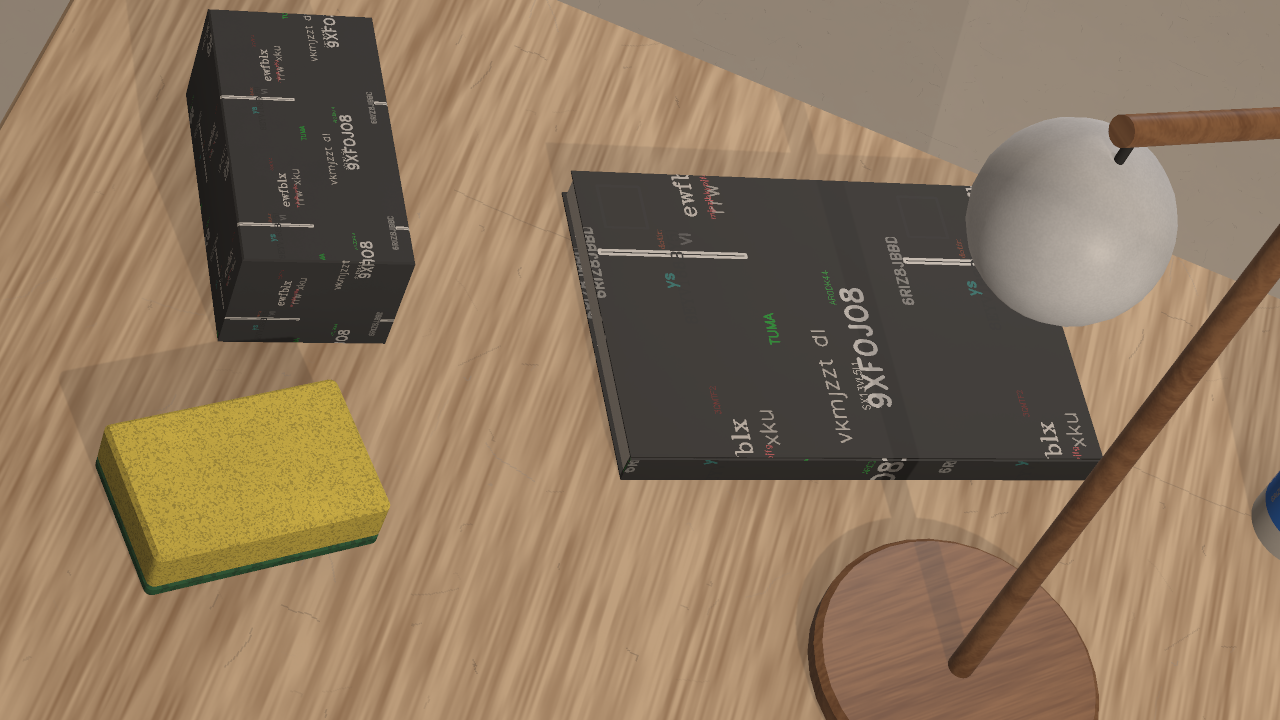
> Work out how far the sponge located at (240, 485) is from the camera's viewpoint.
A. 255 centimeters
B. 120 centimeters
B
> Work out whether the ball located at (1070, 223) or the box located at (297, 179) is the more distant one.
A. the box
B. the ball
A
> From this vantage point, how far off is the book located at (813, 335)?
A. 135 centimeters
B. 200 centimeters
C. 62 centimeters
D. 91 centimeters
A
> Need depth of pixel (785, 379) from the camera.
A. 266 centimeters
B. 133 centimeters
B
